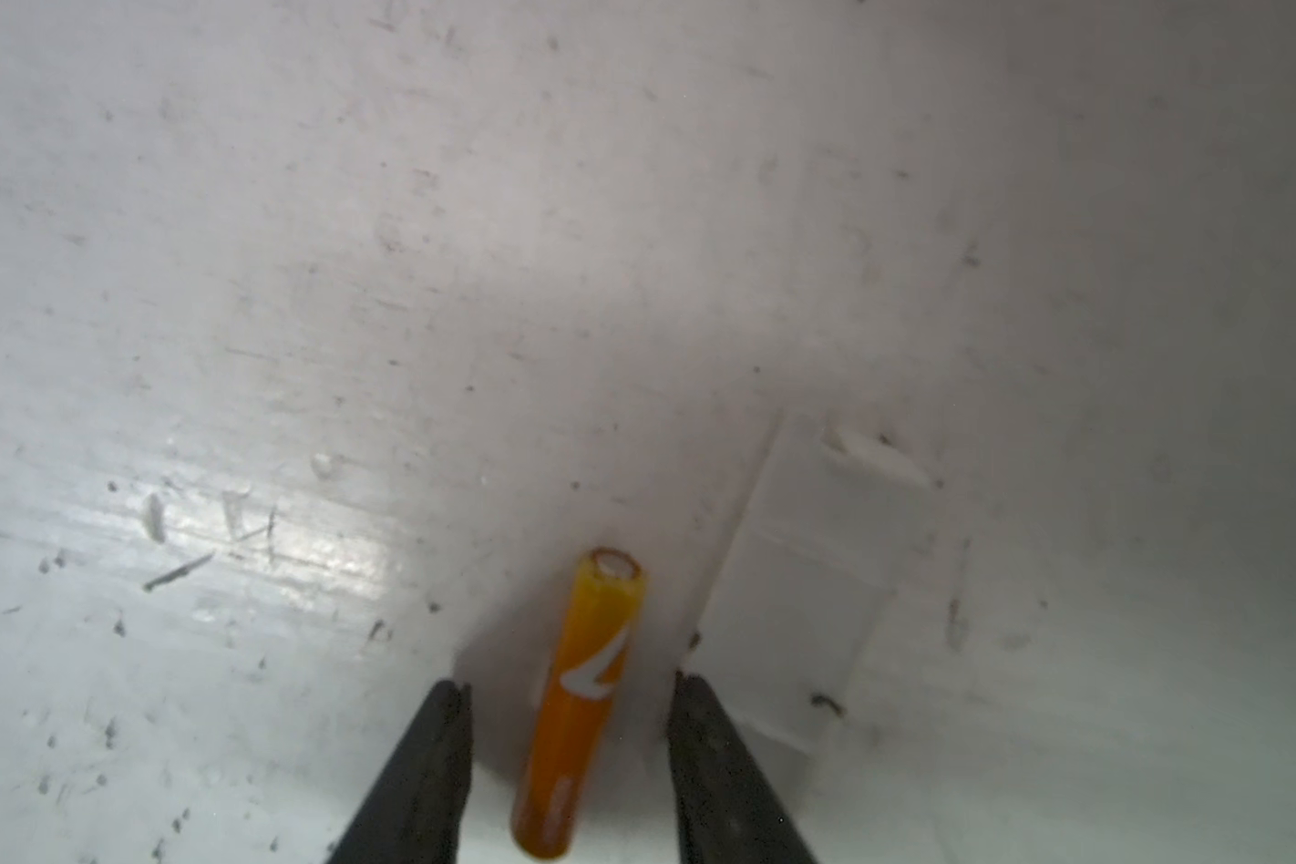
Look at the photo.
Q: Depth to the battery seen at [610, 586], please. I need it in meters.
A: I'd estimate 0.088 meters.
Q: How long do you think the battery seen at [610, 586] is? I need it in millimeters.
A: Roughly 47 millimeters at its longest.
